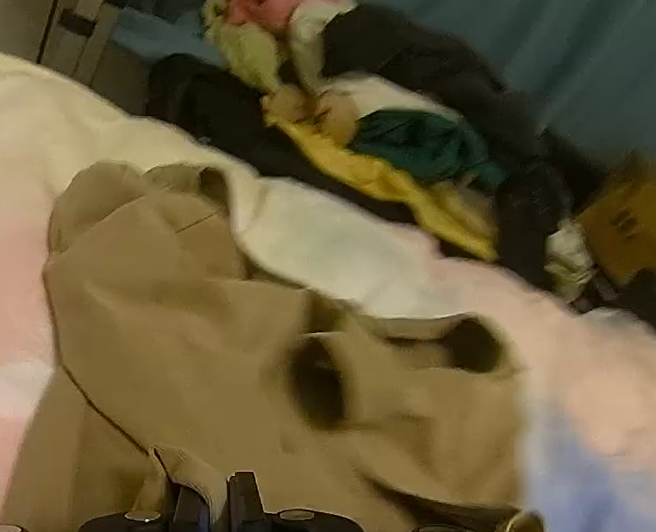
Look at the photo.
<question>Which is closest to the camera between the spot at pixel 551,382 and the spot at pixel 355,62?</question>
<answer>spot at pixel 551,382</answer>
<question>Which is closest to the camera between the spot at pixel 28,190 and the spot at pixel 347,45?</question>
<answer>spot at pixel 28,190</answer>
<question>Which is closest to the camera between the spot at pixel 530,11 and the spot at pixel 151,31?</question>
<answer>spot at pixel 151,31</answer>
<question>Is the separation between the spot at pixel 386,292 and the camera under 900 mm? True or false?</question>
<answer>True.</answer>
